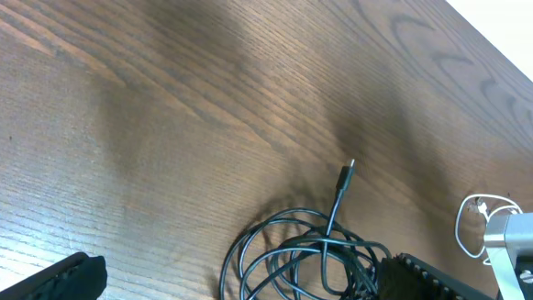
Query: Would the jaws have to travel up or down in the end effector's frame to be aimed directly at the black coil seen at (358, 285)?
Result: down
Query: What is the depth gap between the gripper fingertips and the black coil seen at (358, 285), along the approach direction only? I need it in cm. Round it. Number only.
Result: 15
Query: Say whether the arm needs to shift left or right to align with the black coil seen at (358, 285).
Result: right
